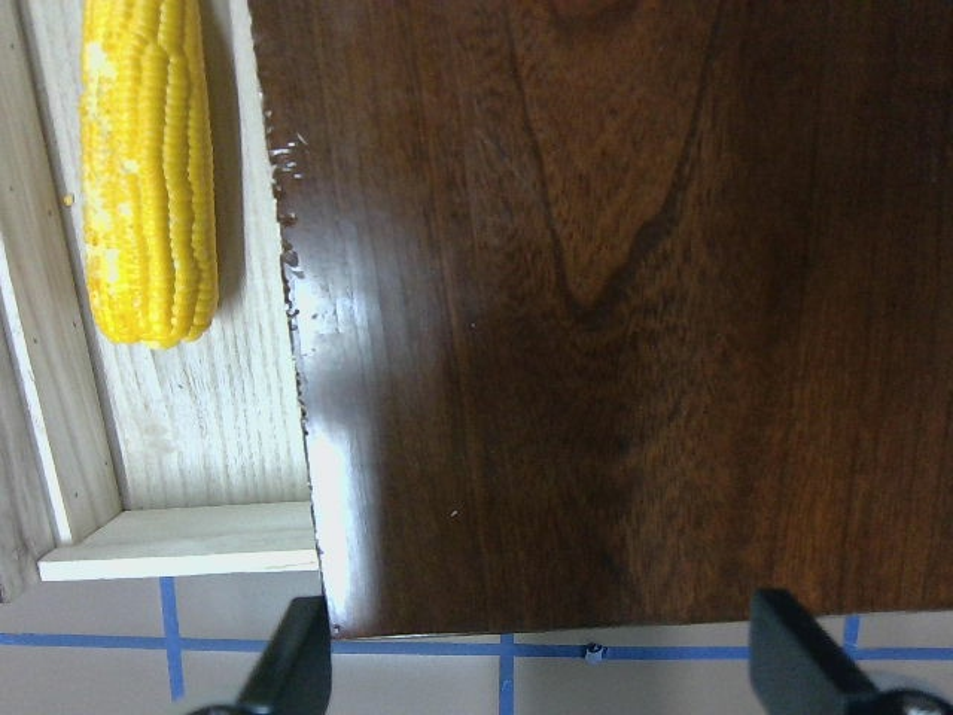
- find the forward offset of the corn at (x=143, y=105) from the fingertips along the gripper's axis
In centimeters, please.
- 11.9 cm ahead.
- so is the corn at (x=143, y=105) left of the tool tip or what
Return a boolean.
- true
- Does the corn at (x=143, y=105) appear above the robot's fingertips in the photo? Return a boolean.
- True.
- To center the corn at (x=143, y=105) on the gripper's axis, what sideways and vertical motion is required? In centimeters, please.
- Move 14.2 cm to the left and 14.3 cm up.
